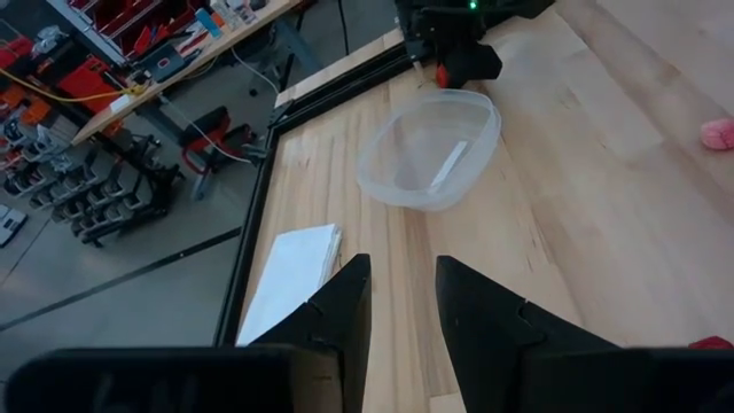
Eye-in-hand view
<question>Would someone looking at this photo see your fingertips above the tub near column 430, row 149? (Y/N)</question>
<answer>N</answer>
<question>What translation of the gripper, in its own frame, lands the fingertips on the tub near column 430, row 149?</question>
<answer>71 millimetres to the right / 39 millimetres down / 404 millimetres forward</answer>
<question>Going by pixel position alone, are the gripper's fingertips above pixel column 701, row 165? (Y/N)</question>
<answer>N</answer>
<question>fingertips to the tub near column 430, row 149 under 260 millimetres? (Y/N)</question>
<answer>N</answer>
